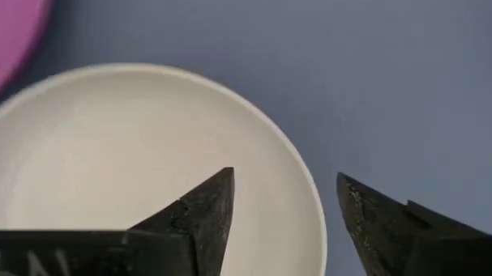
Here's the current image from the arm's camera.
How far past the fingertips, in the pointing direction, is the pink plate near (23,0)?
Answer:
6.3 cm
How far past the fingertips, in the pointing direction, is the whitish plate near (121,131)?
Answer:
4.9 cm
Need to know: does aligning with the pink plate near (23,0) require a leftward move of the jaws? Answer yes or no.
Answer:
Yes
What left/right and up/down correction puts the whitish plate near (121,131) dead ahead of the jaws?
Answer:
9.0 cm left; 0.1 cm up
